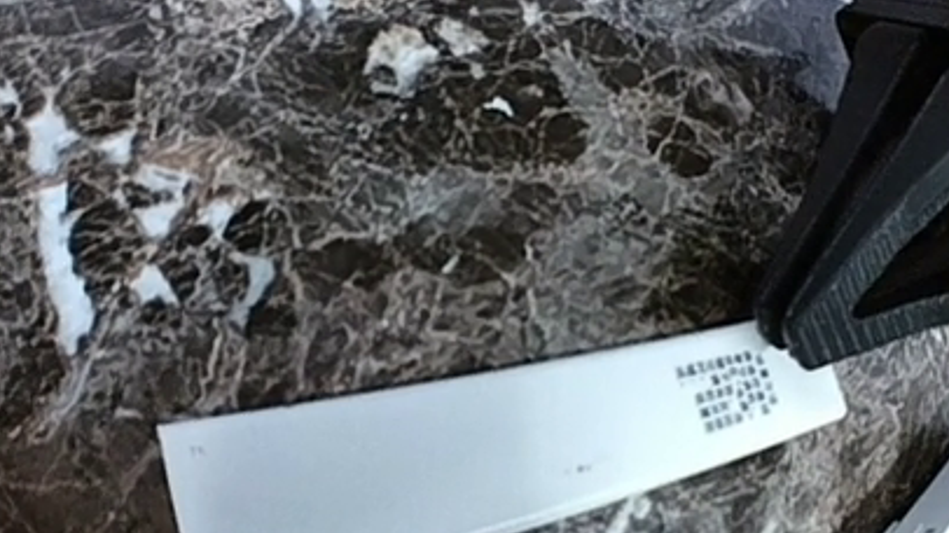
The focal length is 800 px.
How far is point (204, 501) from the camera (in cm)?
10.7
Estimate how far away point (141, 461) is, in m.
0.107
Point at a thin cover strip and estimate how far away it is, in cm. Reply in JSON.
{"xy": [300, 499], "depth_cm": 11.5}
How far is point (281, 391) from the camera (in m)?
0.122
